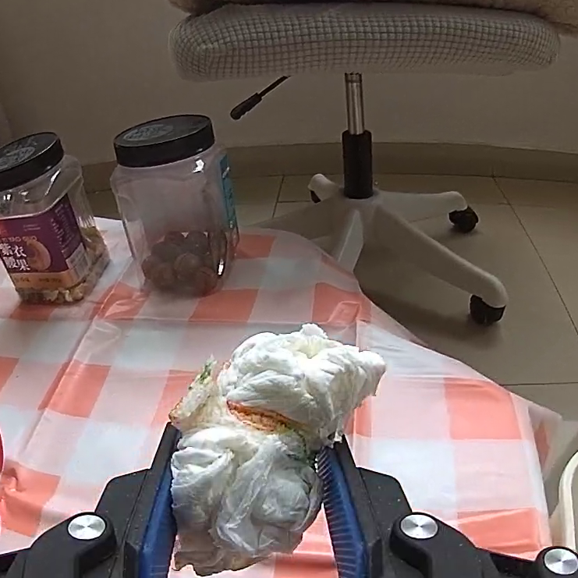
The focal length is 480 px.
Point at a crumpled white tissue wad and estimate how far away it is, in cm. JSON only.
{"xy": [272, 434], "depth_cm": 9.9}
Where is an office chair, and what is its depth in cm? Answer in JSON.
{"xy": [366, 37], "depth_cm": 40.0}
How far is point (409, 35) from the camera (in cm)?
39.9
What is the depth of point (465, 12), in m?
0.40
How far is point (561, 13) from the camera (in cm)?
40.3
